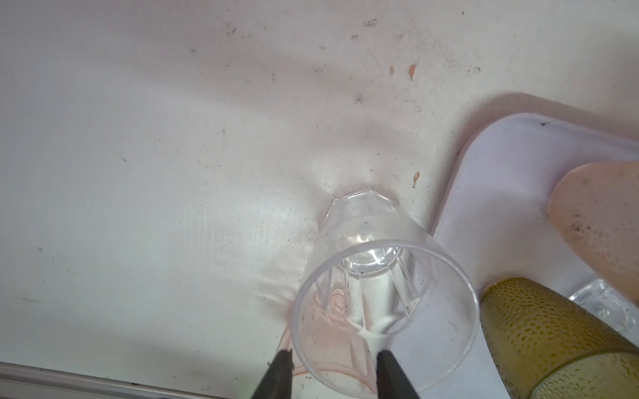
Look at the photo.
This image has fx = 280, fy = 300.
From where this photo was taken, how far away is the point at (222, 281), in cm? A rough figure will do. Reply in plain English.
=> Seen from the camera, the point at (222, 281) lies at a depth of 22 centimeters.
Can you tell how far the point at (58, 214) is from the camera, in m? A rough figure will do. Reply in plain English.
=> Along the camera's viewing axis, the point at (58, 214) is 0.21 meters out.
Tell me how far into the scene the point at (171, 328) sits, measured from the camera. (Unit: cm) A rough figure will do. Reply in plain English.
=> From where the picture was taken, the point at (171, 328) is about 24 centimeters away.
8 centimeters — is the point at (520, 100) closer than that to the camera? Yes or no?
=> No
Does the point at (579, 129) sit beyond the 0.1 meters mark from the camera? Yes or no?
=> Yes
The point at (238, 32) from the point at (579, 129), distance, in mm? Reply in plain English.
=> The distance of the point at (238, 32) from the point at (579, 129) is about 209 millimeters.
